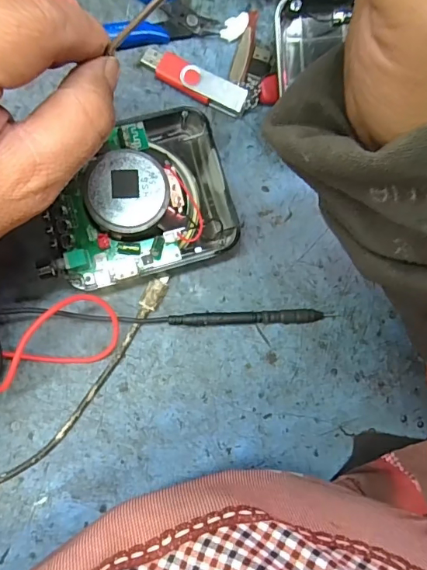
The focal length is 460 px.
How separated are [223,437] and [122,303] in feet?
0.352

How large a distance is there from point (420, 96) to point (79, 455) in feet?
0.853

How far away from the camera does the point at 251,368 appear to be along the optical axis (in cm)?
29.9

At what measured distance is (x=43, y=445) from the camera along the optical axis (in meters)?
0.278

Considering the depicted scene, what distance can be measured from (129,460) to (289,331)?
0.131m

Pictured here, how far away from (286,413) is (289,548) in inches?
4.69

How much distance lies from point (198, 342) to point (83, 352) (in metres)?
0.073

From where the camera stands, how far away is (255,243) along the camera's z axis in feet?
1.008

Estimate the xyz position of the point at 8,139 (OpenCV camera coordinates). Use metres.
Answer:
(-0.073, -0.052, 0.162)

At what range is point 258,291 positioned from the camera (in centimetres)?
30.5

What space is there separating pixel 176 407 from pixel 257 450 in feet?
0.193

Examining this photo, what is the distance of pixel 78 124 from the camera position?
0.559 ft

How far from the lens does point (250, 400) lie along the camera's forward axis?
0.970ft

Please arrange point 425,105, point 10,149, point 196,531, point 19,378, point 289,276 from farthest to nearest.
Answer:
point 289,276, point 19,378, point 196,531, point 10,149, point 425,105

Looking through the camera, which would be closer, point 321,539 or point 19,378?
point 321,539

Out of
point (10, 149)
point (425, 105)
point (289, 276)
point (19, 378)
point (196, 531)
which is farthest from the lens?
point (289, 276)

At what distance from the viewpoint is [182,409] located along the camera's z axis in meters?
0.290

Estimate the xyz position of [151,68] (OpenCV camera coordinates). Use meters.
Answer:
(-0.042, -0.145, 0.307)

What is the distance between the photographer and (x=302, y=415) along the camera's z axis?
299 mm

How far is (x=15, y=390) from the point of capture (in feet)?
0.917

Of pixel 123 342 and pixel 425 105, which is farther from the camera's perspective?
pixel 123 342

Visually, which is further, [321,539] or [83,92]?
[321,539]

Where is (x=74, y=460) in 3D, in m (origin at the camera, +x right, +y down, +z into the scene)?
(-0.085, 0.107, 0.279)
